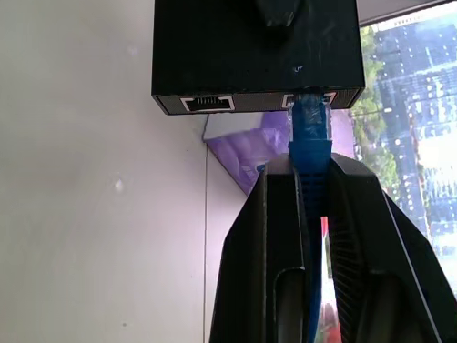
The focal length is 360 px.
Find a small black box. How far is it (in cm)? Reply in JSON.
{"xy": [218, 61], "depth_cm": 9.8}
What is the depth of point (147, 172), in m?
0.266
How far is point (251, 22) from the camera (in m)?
0.100
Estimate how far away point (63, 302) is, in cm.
18.0
